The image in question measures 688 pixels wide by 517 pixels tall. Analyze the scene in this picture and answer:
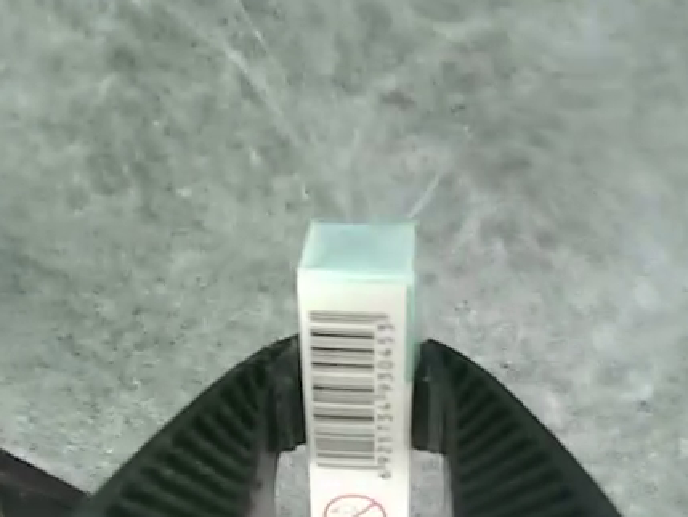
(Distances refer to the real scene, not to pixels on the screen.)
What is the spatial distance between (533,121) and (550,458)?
0.282 ft

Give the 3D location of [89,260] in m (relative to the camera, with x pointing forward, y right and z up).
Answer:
(0.195, -0.066, -0.001)

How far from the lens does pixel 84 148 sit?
175mm

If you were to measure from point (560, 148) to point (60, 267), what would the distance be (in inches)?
5.15

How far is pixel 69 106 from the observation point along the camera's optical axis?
0.17m

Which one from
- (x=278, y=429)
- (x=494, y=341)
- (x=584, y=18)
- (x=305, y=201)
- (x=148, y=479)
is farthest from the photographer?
(x=494, y=341)

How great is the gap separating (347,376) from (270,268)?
76mm

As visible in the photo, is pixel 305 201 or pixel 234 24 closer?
pixel 234 24

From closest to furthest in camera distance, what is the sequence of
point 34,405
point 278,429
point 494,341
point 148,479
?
point 148,479 → point 278,429 → point 494,341 → point 34,405

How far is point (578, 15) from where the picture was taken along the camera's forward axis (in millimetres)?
146

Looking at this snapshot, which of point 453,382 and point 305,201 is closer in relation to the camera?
point 453,382

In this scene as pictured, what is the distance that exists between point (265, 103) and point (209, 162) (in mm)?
21

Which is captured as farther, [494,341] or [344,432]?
[494,341]

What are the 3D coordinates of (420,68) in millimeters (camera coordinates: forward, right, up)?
(155, 17, 41)

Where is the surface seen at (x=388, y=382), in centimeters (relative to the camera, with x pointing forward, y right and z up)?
(11.9, 0.7, -2.1)

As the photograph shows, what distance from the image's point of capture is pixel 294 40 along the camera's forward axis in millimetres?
155

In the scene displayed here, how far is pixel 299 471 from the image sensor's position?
0.24 m

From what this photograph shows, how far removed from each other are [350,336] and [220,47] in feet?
0.25

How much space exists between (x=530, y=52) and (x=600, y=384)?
0.10 m

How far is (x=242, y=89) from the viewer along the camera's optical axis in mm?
162

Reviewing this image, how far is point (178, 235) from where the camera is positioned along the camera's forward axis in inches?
7.39

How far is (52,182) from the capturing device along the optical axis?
182mm

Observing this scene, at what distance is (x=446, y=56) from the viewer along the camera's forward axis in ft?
0.50
